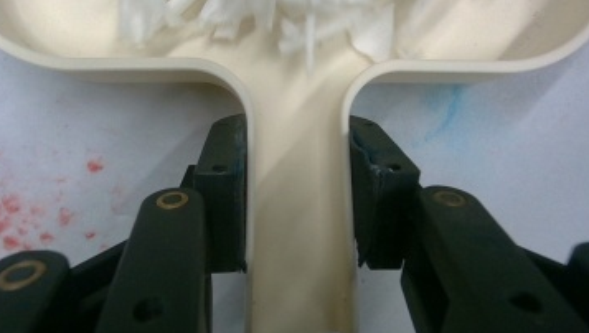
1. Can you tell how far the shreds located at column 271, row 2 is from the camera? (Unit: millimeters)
97 millimeters
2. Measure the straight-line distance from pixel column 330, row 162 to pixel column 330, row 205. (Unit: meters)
0.011 meters
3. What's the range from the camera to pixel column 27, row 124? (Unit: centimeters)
10.5 centimeters
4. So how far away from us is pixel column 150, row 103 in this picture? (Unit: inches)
4.3 inches
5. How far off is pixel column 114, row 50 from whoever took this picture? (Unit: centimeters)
9.5 centimeters
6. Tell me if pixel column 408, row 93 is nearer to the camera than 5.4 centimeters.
No
